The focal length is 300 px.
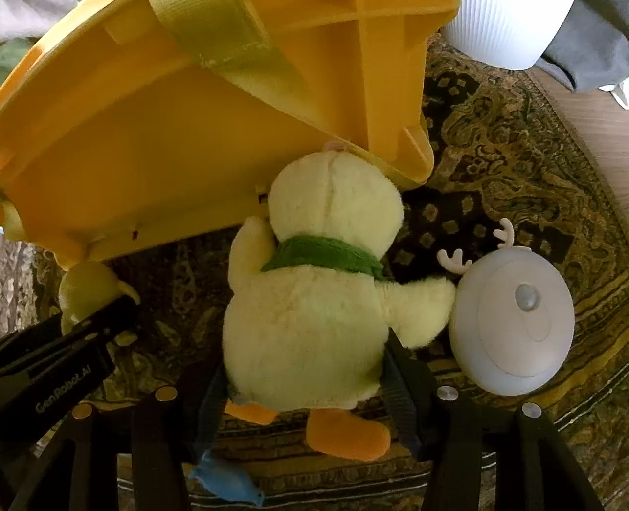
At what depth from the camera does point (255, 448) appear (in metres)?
0.14

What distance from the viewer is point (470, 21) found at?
14.3cm

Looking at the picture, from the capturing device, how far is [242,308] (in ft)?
0.32

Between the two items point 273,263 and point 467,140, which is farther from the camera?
point 467,140

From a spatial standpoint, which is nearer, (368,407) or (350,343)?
(350,343)

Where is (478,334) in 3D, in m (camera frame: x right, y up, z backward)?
(0.071, -0.034, -0.112)

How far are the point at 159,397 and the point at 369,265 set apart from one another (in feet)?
0.27

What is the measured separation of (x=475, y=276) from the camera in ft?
0.41

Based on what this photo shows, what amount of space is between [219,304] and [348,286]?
0.290ft

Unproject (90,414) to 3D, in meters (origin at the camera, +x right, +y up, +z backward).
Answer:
(-0.060, -0.044, -0.055)

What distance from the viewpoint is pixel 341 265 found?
0.341 feet

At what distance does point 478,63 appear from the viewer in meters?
0.17

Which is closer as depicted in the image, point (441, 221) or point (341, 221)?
point (341, 221)

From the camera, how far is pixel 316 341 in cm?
9.3

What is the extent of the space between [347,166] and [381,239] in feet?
0.10

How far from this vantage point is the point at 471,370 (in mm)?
114

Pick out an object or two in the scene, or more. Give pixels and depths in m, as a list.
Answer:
- small blue toy [228,482]: 0.127 m
- green scarf [324,254]: 0.104 m

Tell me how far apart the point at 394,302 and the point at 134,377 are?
0.17 m
